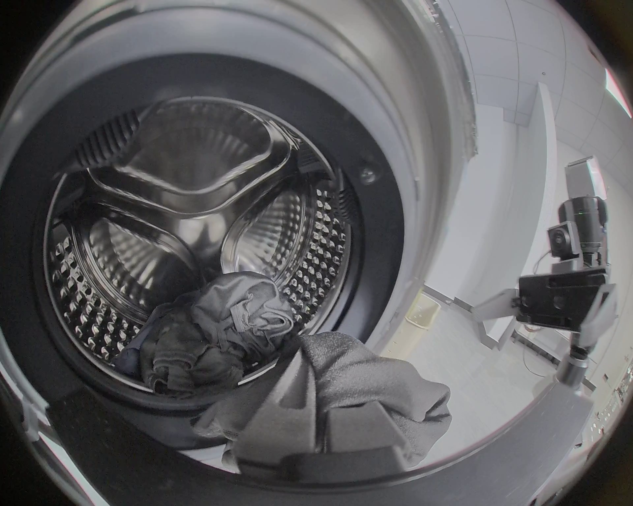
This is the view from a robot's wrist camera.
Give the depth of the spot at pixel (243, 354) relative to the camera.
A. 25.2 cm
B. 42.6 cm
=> A
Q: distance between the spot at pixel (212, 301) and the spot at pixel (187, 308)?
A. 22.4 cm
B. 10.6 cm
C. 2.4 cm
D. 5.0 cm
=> D
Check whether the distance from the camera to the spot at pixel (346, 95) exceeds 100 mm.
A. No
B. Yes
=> A
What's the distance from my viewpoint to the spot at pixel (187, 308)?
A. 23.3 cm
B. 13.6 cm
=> A
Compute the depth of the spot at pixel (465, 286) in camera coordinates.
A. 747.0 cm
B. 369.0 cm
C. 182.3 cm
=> C
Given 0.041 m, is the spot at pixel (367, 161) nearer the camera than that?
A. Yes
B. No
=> B
